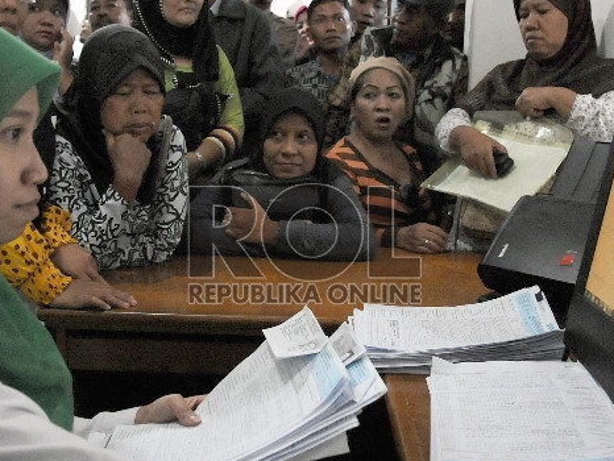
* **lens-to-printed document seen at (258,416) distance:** 995 mm
